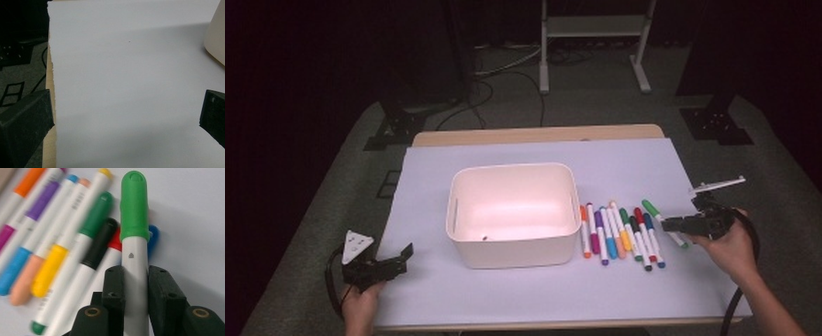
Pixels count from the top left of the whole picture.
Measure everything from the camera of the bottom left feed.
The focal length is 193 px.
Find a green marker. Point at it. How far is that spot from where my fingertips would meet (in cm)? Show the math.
Where the fingertips would meet: at (131, 278), depth ≈ 11.2 cm
Green marker: at (134, 245), depth ≈ 10.1 cm
Forward = object depth - fingertip depth = 10.1 - 11.2 = -1.1 cm
Right of the fingertips ≈ 0.1 cm
Down from the fingertips ≈ -1.8 cm
Straight-line distance = sqrt(forward^2 + right^2 + down^2) = sqrt((-1.1)^2 + 0.1^2 + (-1.8)^2) = 2.1 cm
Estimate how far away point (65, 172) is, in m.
0.22
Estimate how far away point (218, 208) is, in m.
0.16
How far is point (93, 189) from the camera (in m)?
0.18
